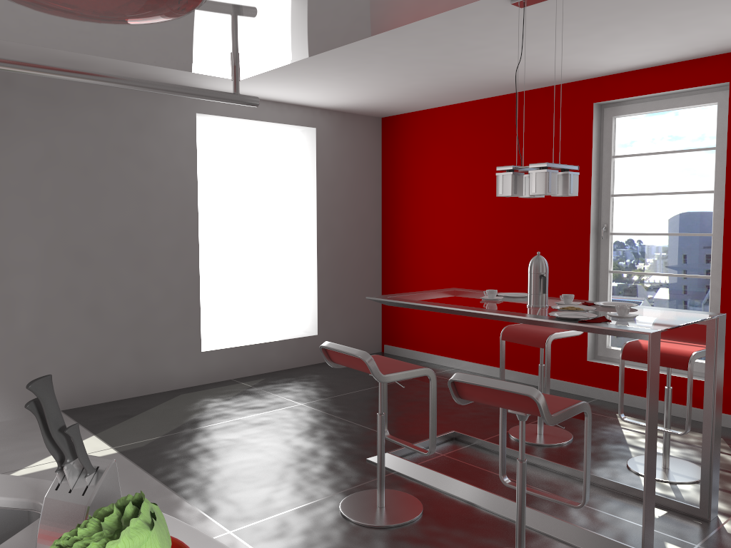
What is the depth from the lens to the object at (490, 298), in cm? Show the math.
Edges: (481, 297), (504, 298)
Physical span across the view ≈ 13.3 cm
Span in the image = √((504 - 481)² + (298 - 297)²) = 23 px
Focal length ≈ 630 px
Depth = focal length · physical span / span in the image = 630 · 13.3 / 23 = 364.3 cm
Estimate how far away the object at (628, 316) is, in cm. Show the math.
Edges: (607, 314), (640, 315)
Physical span across the view ≈ 15.3 cm
Span in the image = √((640 - 607)² + (315 - 314)²) = 33 px
Depth = focal length · physical span / span in the image = 630 · 15.3 / 33 = 292.1 cm
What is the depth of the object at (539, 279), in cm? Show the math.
Edges: (538, 251), (537, 307)
Physical span across the view ≈ 29.4 cm
Span in the image = √((538 - 537)² + (307 - 251)²) = 56 px
Depth = focal length · physical span / span in the image = 630 · 29.4 / 56 = 330.8 cm
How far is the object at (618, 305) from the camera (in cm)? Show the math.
Edges: (594, 303), (638, 305)
Physical span across the view ≈ 23.1 cm
Span in the image = √((638 - 594)² + (305 - 303)²) = 44 px
Depth = focal length · physical span / span in the image = 630 · 23.1 / 44 = 330.8 cm
